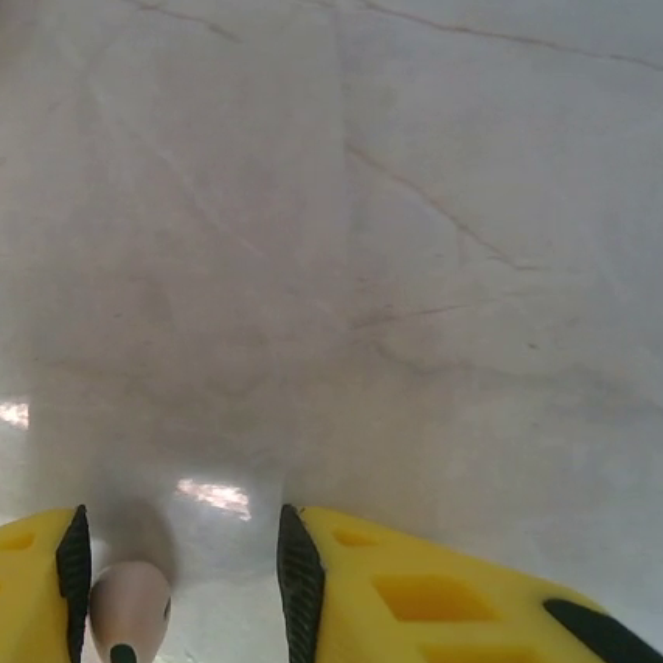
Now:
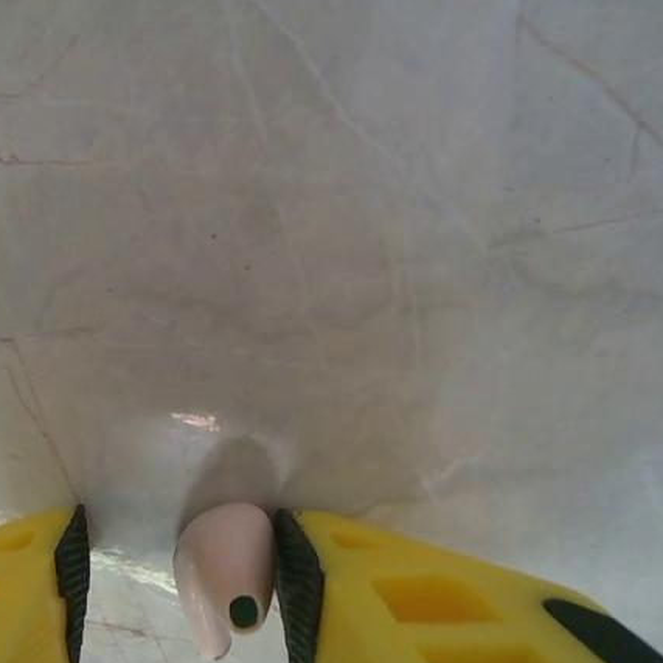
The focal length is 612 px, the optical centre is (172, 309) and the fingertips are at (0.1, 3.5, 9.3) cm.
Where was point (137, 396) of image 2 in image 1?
[63, 453]
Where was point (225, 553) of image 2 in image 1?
[117, 607]
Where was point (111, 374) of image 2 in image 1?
[40, 433]
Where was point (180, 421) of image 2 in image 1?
[100, 477]
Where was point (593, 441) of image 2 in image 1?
[474, 508]
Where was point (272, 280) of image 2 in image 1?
[169, 354]
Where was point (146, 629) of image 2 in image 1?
out of view
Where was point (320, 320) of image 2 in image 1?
[212, 390]
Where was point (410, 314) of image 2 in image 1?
[289, 386]
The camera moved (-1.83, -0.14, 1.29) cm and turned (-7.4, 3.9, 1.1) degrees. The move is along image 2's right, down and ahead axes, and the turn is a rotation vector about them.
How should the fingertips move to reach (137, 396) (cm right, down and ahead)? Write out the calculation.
Match in image 1: (63, 453)
Lens distortion: small
Without the rotation = (63, 453) rotated by (7.4, -3.9, -1.1) degrees = (24, 375)
Shift in x = 24 - 137 = -113 px
Pixels from centre = 24 - 172 = -148 px
Depth = (focal length * move right - pixels from centre * move ahead) / shift = (612 * (-1.83) - (-148) * 1.29) / (-113) = (-1119.96 - (-190.92)) / (-113) = -929.04 / (-113) = 8.2 cm
Right of the camera = (x - centre x) * depth / focal length = (137 - 172) * 8.2 / 612 = -0.5 cm
Down from the camera = (y - centre y) * depth / focal length = (396 - 309) * 8.2 / 612 = 1.2 cm
Offset = (right, down, depth) - fingertips = (-0.5, 1.2, 8.2) - (0.1, 3.5, 9.3) = (-0.6, -2.3, -1.1) cm
Between the fingers? no
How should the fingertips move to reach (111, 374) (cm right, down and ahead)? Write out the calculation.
Match in image 1: (40, 433)
Lens distortion: small
Without the rotation = (40, 433) rotated by (7.4, -3.9, -1.1) degrees = (0, 357)
Shift in x = 0 - 111 = -111 px
Pixels from centre = 0 - 172 = -172 px
Depth = (focal length * move right - pixels from centre * move ahead) / shift = (612 * (-1.83) - (-172) * 1.29) / (-111) = (-1119.96 - (-221.88)) / (-111) = -898.08 / (-111) = 8.1 cm
Right of the camera = (x - centre x) * depth / focal length = (111 - 172) * 8.1 / 612 = -0.8 cm
Down from the camera = (y - centre y) * depth / focal length = (374 - 309) * 8.1 / 612 = 0.9 cm
Offset = (right, down, depth) - fingertips = (-0.8, 0.9, 8.1) - (0.1, 3.5, 9.3) = (-0.9, -2.6, -1.2) cm
Between the fingers? no
